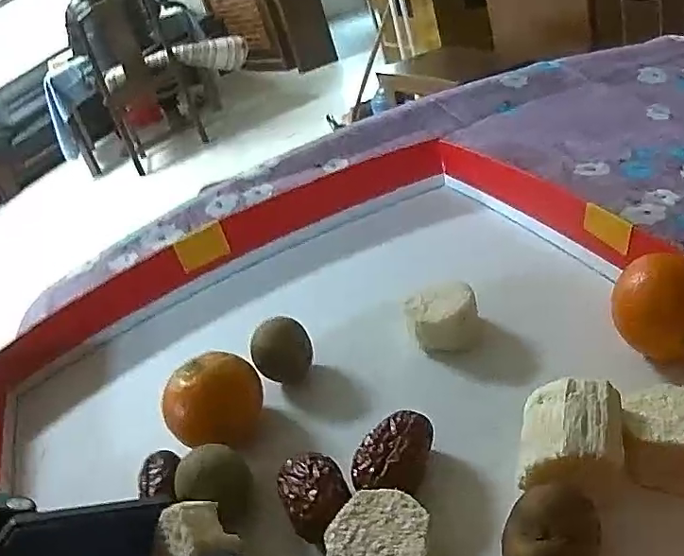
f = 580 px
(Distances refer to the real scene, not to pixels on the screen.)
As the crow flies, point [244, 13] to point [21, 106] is 1.76m.
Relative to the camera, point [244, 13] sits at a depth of 3.84m.
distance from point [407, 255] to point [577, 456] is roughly 0.15m
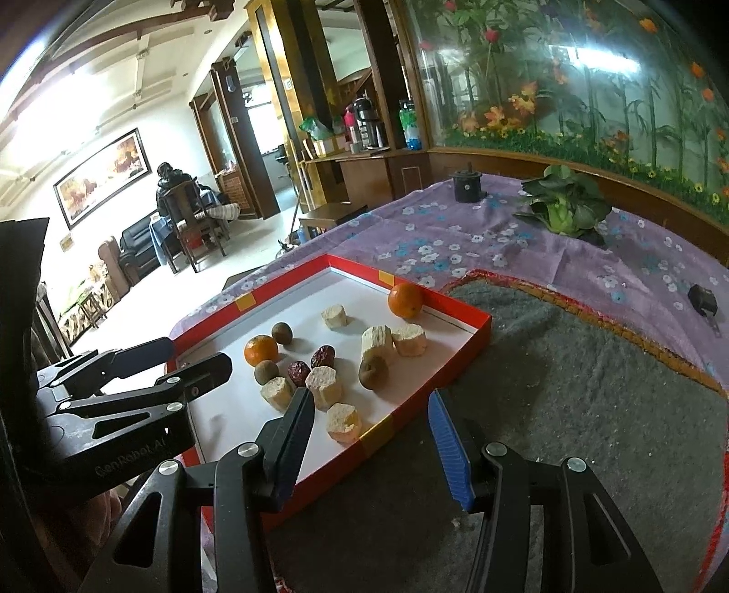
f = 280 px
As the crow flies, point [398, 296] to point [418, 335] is 0.05m.
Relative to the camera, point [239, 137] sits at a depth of 2.75m.
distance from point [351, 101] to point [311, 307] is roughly 2.07m
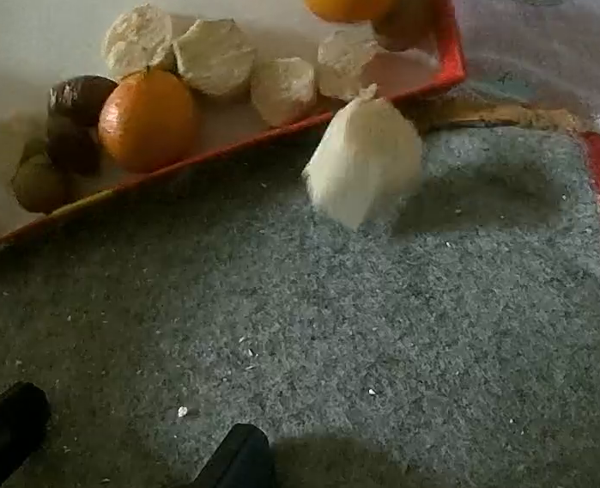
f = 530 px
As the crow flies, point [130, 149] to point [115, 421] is 0.08m.
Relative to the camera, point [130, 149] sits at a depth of 0.16m.
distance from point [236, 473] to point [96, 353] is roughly 0.08m
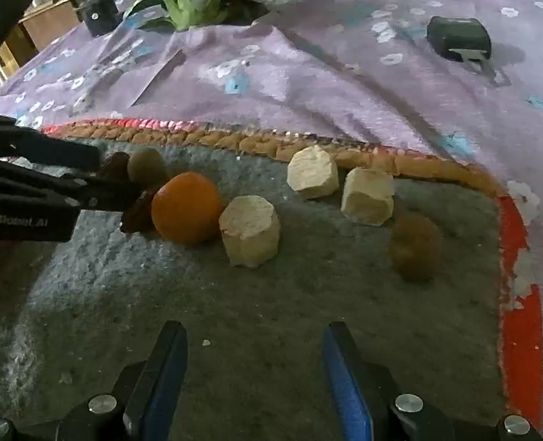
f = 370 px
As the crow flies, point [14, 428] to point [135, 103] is 0.28m.
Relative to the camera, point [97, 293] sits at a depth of 0.17m.
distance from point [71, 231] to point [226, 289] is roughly 0.07m
